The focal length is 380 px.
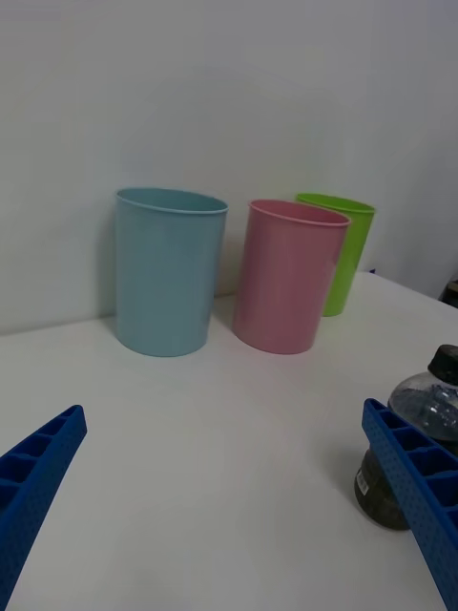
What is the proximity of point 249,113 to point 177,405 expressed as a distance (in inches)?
18.47

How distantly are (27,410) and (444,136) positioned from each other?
1.12 m

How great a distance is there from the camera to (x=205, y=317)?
54.3 centimetres

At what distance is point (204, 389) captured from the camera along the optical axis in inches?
18.90

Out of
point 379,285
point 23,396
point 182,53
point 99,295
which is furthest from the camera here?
point 379,285

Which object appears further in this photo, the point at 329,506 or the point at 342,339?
the point at 342,339

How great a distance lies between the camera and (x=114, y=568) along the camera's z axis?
278 mm

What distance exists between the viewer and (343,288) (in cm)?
70.4

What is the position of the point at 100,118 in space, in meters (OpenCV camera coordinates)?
(-0.164, -0.244, 0.481)

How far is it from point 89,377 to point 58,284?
16.1 cm

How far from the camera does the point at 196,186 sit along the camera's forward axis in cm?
60.3

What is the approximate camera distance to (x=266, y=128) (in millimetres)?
638

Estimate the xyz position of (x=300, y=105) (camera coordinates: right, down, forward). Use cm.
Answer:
(12.8, -35.6, 65.7)

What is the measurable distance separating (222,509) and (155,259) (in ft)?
0.94

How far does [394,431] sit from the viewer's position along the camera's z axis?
12.4 centimetres

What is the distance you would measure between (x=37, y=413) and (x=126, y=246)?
0.22 metres

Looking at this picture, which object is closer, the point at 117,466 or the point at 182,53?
the point at 117,466

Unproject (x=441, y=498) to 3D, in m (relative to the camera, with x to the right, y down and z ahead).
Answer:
(0.057, 0.051, 0.100)

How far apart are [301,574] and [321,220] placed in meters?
0.48

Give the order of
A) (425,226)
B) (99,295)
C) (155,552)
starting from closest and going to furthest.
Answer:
(155,552)
(99,295)
(425,226)

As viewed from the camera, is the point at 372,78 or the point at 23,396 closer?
the point at 23,396

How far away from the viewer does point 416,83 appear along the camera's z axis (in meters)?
0.82

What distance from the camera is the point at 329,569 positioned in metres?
0.30
